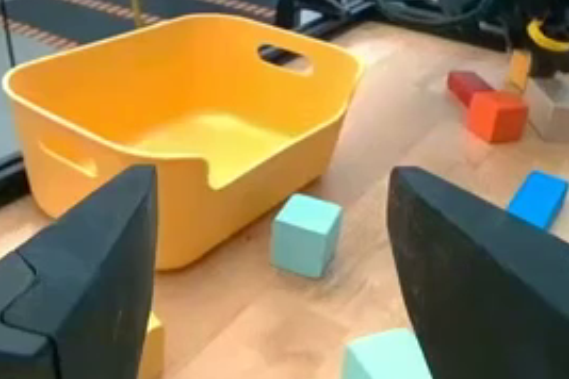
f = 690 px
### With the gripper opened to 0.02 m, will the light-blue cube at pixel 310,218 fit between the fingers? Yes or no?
No.

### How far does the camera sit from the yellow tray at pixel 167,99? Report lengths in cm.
50.6 cm.

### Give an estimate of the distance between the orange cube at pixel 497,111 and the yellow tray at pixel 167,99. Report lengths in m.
0.247 m.

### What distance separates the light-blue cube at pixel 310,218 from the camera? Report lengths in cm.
36.5 cm.

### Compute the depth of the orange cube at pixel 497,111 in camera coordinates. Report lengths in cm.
51.5 cm.

